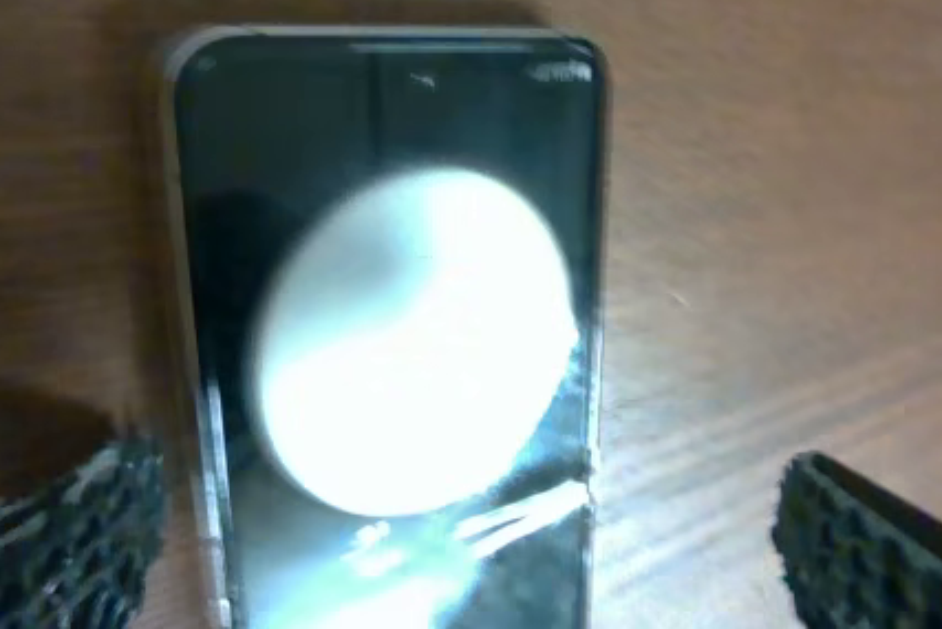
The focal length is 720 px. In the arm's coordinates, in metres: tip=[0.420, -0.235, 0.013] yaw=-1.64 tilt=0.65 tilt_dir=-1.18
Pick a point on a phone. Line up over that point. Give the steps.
Phone: pixel (307, 109)
Where the gripper would land: (408, 433)
Error right in the image ≈ -0.015 m
Error up in the image ≈ 0.049 m
Image right, in the arm's axes = (cos(yaw), sin(yaw)) = (cos(-1.64), sin(-1.64)) = (-0.069, -0.998)
Image up, in the arm's axes = (-sin(yaw), cos(yaw)) = (0.998, -0.069)
Move = error right · image right + error up · image up = -0.015 · (-0.069, -0.998) + 0.049 · (0.998, -0.069) = (0.050, 0.012) m
Target = tip + move = (0.420, -0.235) + (0.050, 0.012) = (0.470, -0.223) m
Length of the move = √(0.050² + 0.012²) = 0.051 m
Already lined up (within 0.02 m)? 0.051 ≥ 0.02, so no
